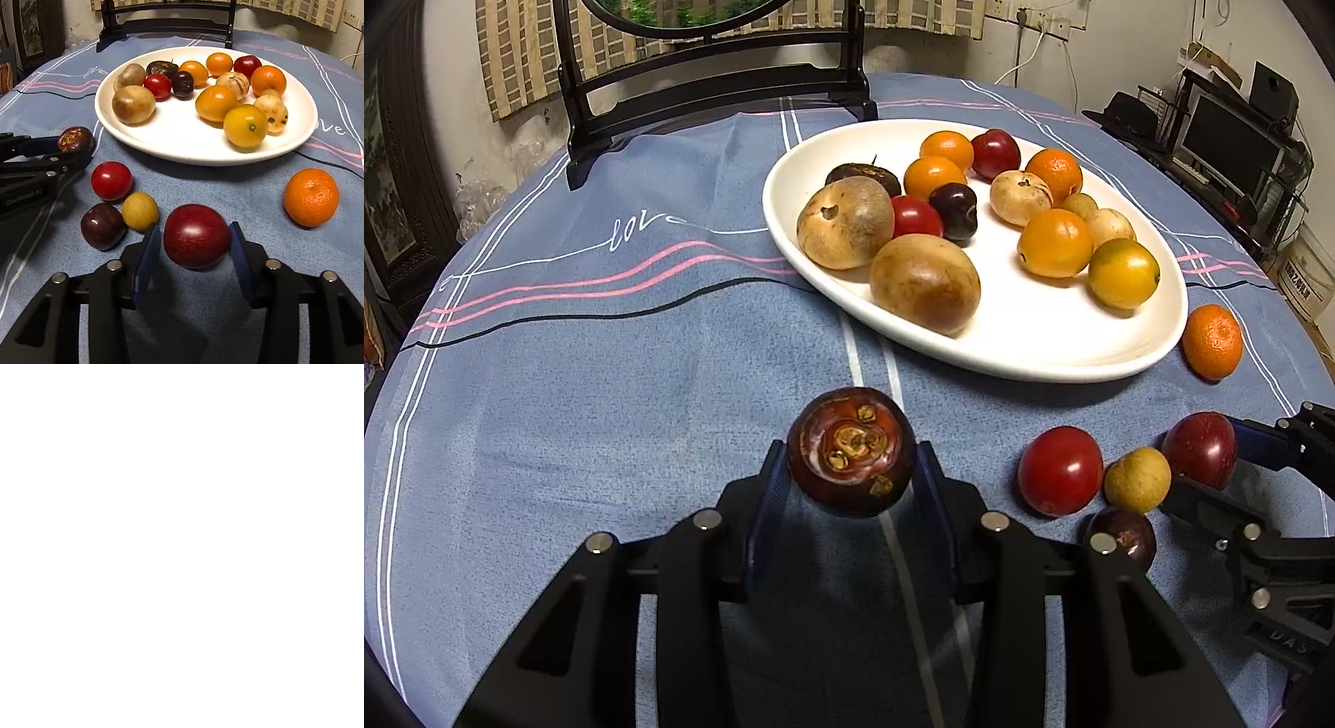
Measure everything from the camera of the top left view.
Relative to the camera, the white plate at (300,135) sits at a depth of 15.6 cm.
A gripper closing on the red plum at (196,235) needs an opening of about 3.8 cm.
The image puts the red plum at (196,235) at a depth of 9.9 cm.
The distance from the red plum at (196,235) to the white plate at (300,135) is 12.9 cm.
